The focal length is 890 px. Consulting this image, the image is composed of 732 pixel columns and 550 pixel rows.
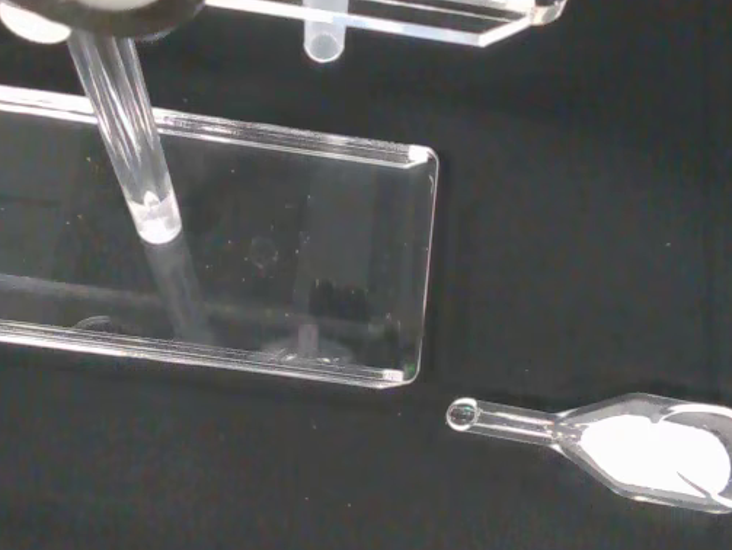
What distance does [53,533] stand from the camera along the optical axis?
0.28 m

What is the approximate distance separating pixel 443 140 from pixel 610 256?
79 mm

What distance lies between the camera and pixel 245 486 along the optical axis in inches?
11.56

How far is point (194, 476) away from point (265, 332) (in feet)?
0.18

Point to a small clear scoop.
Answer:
[622, 447]

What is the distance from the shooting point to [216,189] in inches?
13.19

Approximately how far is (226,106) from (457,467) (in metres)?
0.17

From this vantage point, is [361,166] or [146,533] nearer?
[146,533]

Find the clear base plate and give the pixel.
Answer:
[267, 265]

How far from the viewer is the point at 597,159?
355 mm

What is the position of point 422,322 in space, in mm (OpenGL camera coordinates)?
(21, -17, -321)

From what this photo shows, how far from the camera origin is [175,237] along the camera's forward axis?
0.33 m

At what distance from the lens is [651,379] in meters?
0.32

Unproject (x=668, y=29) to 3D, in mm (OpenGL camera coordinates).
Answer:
(128, 104, -383)

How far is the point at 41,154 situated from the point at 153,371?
0.10m

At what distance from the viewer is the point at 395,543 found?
290 millimetres

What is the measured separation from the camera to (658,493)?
0.992ft

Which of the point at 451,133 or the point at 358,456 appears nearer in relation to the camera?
the point at 358,456

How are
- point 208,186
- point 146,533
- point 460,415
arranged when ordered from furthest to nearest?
1. point 208,186
2. point 460,415
3. point 146,533
